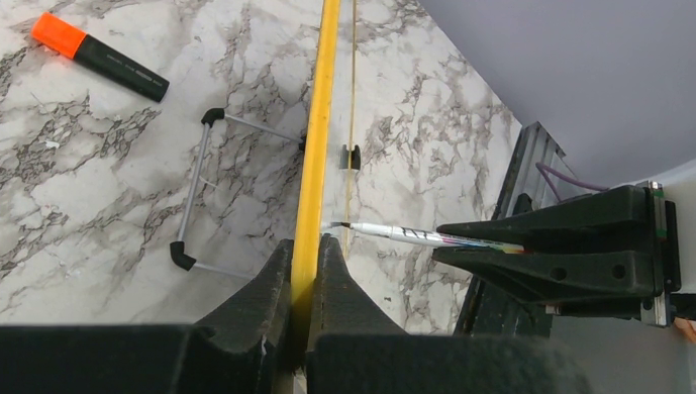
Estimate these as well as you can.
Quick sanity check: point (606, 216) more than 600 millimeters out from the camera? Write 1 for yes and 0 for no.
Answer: 0
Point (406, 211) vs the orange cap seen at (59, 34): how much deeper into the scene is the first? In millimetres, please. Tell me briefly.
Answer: 199 millimeters farther.
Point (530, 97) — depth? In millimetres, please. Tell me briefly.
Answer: 822 millimeters, roughly.
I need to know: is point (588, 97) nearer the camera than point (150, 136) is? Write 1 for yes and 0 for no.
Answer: 0
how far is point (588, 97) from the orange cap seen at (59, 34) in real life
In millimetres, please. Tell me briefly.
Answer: 792 millimeters or so.
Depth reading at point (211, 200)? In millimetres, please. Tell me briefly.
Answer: I'd estimate 374 millimeters.
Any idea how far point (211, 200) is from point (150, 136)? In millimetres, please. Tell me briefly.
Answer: It's about 74 millimeters.
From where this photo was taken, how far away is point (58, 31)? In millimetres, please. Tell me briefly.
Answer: Estimated at 327 millimeters.
